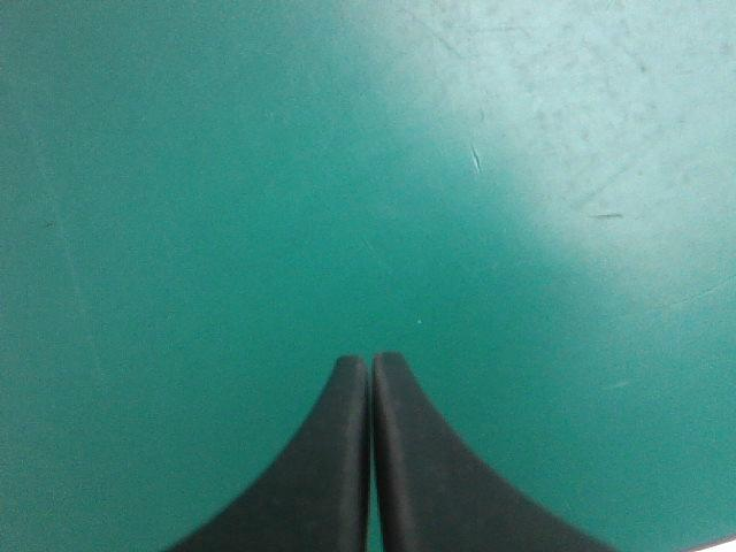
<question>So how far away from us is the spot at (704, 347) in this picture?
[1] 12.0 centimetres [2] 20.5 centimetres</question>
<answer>2</answer>
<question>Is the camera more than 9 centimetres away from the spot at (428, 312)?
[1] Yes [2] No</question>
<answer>1</answer>
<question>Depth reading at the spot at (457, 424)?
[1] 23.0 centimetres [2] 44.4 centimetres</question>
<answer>1</answer>
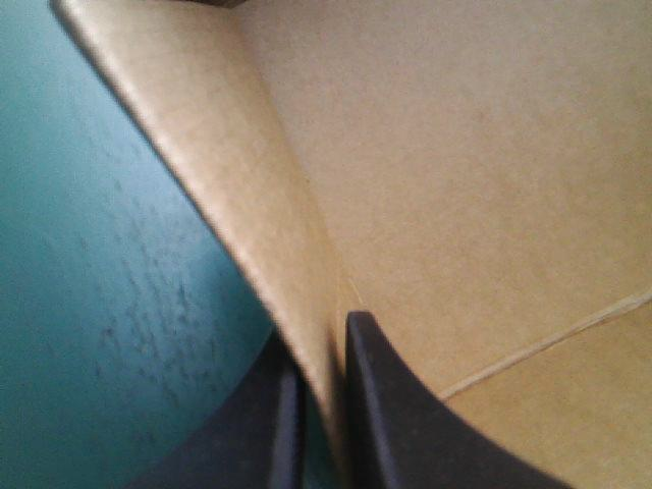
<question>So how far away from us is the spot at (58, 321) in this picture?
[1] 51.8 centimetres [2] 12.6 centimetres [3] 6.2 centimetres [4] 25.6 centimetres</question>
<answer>4</answer>
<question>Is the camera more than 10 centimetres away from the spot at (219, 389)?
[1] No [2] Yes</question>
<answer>2</answer>
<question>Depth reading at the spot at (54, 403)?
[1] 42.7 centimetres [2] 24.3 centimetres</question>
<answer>2</answer>
